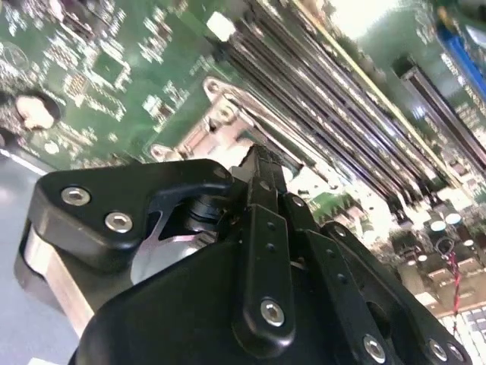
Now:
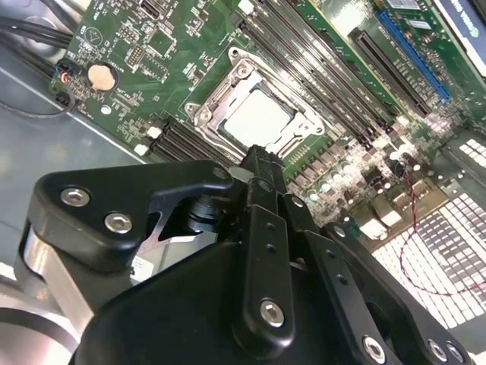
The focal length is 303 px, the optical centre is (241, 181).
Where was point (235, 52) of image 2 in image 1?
[213, 85]
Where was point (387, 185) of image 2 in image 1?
[423, 258]
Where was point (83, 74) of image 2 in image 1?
[14, 107]
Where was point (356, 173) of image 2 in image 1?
[381, 237]
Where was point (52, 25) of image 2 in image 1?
out of view
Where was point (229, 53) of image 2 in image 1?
[206, 87]
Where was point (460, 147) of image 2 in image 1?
out of view
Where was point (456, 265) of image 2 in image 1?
out of view
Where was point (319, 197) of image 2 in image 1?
hidden
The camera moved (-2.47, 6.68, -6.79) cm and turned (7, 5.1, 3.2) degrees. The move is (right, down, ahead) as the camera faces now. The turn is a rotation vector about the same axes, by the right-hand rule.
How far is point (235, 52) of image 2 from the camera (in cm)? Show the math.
In image 1: (213, 85)
Lens distortion: small
Without the rotation = (213, 85) rotated by (-7, -5.1, -3.2) degrees = (183, 126)
Parallax in y = 126 - 52 = 74 px
Pixels from centre = 126 - 181 = -55 px
Depth = (focal length * move down - pixels from centre * move ahead) / parallax = (303 * 6.68 - (-55) * (-6.79)) / 74 = (2024.04 - 373.45) / 74 = 1650.59 / 74 = 22.3 cm
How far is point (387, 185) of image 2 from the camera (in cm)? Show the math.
In image 1: (423, 258)
Lens distortion: small
Without the rotation = (423, 258) rotated by (-7, -5.1, -3.2) degrees = (399, 284)
Parallax in y = 284 - 185 = 99 px
Pixels from centre = 284 - 181 = 103 px
Depth = (focal length * move down - pixels from centre * move ahead) / parallax = (303 * 6.68 - 103 * (-6.79)) / 99 = (2024.04 - (-699.37)) / 99 = 2723.41 / 99 = 27.5 cm
